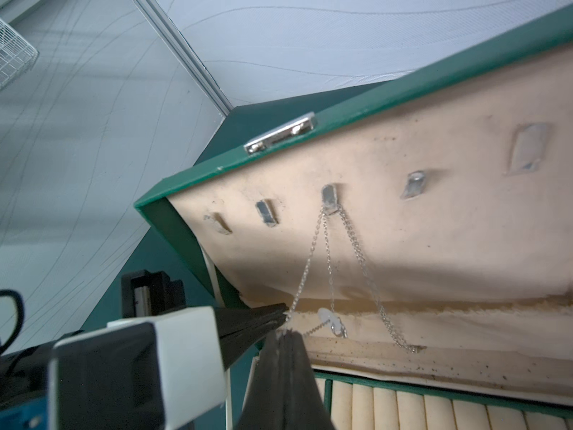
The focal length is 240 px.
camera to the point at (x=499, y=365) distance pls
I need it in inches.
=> About 5.9 in.
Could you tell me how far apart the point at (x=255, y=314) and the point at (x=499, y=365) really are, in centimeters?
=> About 14.9 cm.
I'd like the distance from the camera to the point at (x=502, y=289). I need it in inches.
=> About 5.5 in.
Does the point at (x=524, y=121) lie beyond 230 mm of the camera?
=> No.
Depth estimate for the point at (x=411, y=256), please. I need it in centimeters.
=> About 14.6 cm.
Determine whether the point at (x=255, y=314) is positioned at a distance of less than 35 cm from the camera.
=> Yes.
